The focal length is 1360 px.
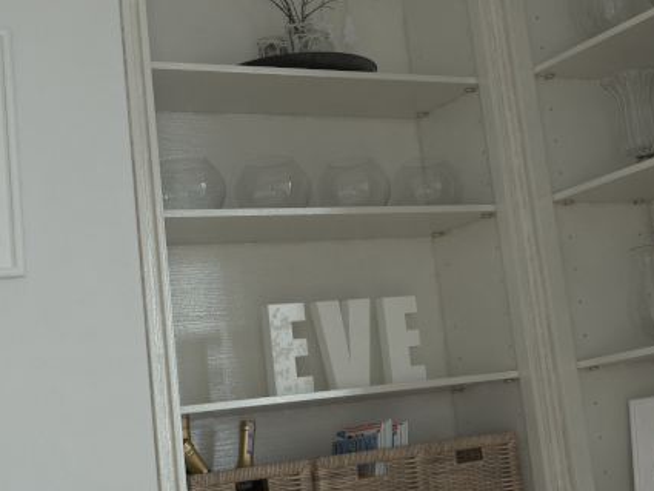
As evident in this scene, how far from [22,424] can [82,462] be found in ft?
0.45

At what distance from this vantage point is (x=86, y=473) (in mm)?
2713

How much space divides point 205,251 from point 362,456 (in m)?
0.64

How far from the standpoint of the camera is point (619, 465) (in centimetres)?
327

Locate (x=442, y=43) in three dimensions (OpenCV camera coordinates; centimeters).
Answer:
(30, -53, 357)

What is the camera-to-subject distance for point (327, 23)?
11.9 ft

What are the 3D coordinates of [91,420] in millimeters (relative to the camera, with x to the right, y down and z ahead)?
(-445, 333, 2735)

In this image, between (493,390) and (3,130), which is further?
(493,390)

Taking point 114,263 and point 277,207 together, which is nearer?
point 114,263

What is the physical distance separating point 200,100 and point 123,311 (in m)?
0.68

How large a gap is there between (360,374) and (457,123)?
0.74 metres

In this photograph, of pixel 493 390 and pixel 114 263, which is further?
pixel 493 390

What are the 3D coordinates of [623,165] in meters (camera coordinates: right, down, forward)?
(0.77, -0.20, 3.47)

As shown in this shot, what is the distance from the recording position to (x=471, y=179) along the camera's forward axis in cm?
347

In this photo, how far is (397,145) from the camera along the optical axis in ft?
12.0

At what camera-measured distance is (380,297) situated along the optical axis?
3.53 m

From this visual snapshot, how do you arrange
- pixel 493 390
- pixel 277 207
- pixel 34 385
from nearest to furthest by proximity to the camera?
pixel 34 385, pixel 277 207, pixel 493 390

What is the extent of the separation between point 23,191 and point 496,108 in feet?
3.88

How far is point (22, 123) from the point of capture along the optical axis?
278cm

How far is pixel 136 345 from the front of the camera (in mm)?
2805

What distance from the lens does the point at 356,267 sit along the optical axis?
3.51 metres

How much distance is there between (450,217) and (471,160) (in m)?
0.19

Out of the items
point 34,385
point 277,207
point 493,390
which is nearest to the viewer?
point 34,385
